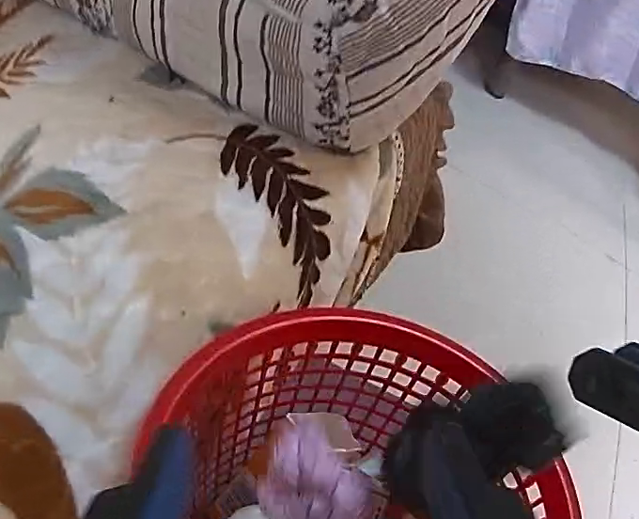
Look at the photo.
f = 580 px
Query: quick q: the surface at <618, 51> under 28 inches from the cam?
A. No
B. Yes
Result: A. No
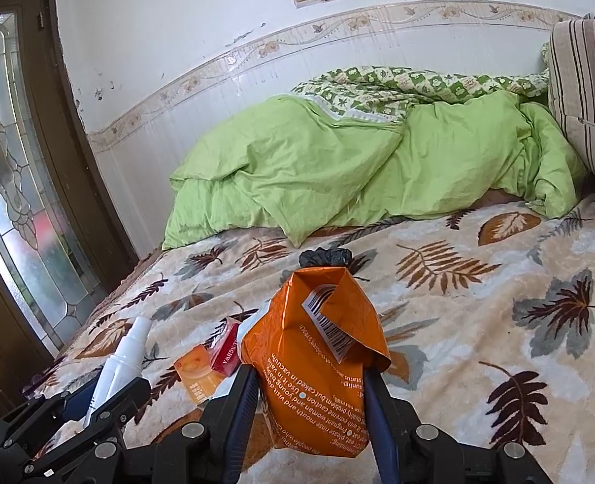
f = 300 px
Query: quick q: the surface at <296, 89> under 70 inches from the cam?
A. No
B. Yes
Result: B. Yes
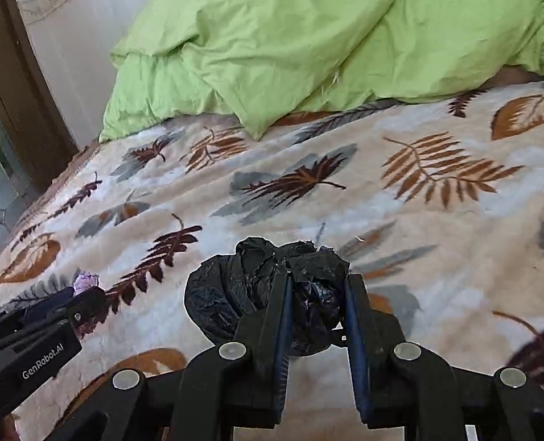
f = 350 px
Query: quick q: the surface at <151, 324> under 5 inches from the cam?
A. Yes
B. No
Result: B. No
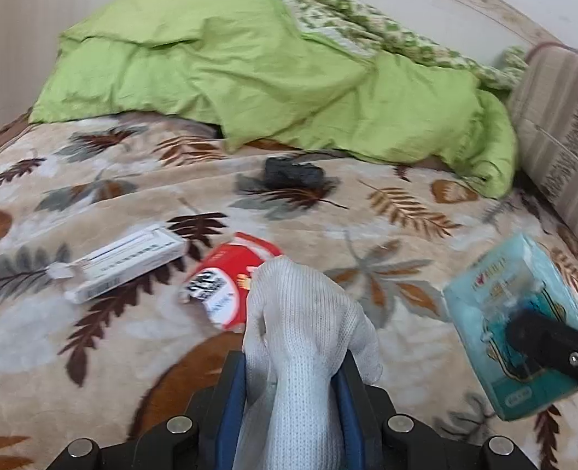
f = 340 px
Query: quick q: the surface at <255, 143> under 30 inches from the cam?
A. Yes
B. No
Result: A. Yes
